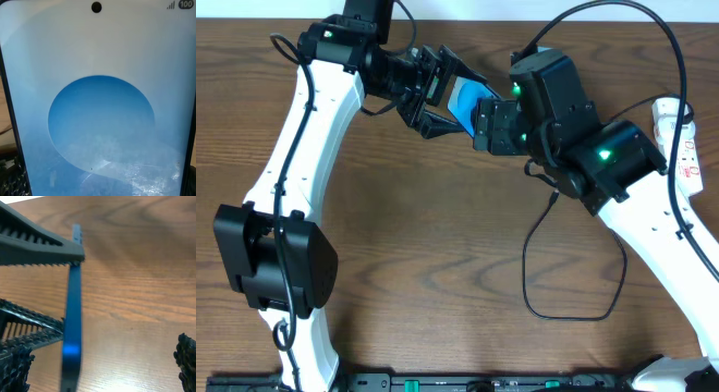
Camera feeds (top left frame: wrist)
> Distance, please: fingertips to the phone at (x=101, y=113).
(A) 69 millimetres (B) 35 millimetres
B
